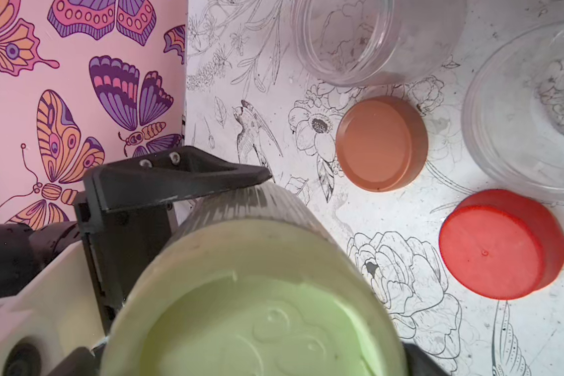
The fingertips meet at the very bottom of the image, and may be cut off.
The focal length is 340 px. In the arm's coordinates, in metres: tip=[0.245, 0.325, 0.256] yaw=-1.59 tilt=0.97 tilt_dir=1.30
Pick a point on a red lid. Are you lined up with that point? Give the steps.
Red lid: at (500, 235)
Spot straight below the gripper: (244, 368)
Error right in the picture ≈ -0.008 m (measured in the arm's xy plane; from this camera angle, the point appears right of the landing spot)
Error up in the picture ≈ -0.019 m (measured in the arm's xy plane; from this camera angle, the point appears above the landing spot)
Picture right, in the arm's axes = (cos(yaw), sin(yaw)) = (cos(-1.59), sin(-1.59)) = (-0.019, -1.000)
Picture up, in the arm's axes = (-sin(yaw), cos(yaw)) = (1.000, -0.019)
Move = error right × picture right + error up × picture up = -0.008 × (-0.019, -1.000) + (-0.019) × (1.000, -0.019) = (-0.019, 0.008) m
New position = tip + move = (0.245, 0.325) + (-0.019, 0.008) = (0.226, 0.333) m
Length of the move = √((-0.019)² + 0.008²) = 0.021 m
Lined up (within 0.02 m)? 0.021 ≥ 0.02, so no
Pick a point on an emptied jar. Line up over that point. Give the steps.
Emptied jar: at (377, 13)
Spot straight below the gripper: (244, 368)
Error right in the picture ≈ -0.065 m (measured in the arm's xy plane; from this camera angle, the point appears right of the landing spot)
Error up in the picture ≈ 0.110 m
Picture right, in the arm's axes = (cos(yaw), sin(yaw)) = (cos(-1.59), sin(-1.59)) = (-0.019, -1.000)
Picture up, in the arm's axes = (-sin(yaw), cos(yaw)) = (1.000, -0.019)
Move = error right × picture right + error up × picture up = -0.065 × (-0.019, -1.000) + 0.110 × (1.000, -0.019) = (0.111, 0.063) m
New position = tip + move = (0.245, 0.325) + (0.111, 0.063) = (0.356, 0.388) m
Length of the move = √(0.111² + 0.063²) = 0.128 m
Lined up already (within 0.02 m)? 0.128 ≥ 0.02, so no
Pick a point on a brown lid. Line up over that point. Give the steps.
Brown lid: at (381, 133)
Spot straight below the gripper: (244, 368)
Error right in the picture ≈ -0.110 m (measured in the arm's xy plane; from this camera angle, the point appears right of the landing spot)
Error up in the picture ≈ 0.033 m
Picture right, in the arm's axes = (cos(yaw), sin(yaw)) = (cos(-1.59), sin(-1.59)) = (-0.019, -1.000)
Picture up, in the arm's axes = (-sin(yaw), cos(yaw)) = (1.000, -0.019)
Move = error right × picture right + error up × picture up = -0.110 × (-0.019, -1.000) + 0.033 × (1.000, -0.019) = (0.035, 0.109) m
New position = tip + move = (0.245, 0.325) + (0.035, 0.109) = (0.280, 0.434) m
Length of the move = √(0.035² + 0.109²) = 0.114 m
Lined up already (within 0.02 m)? 0.114 ≥ 0.02, so no
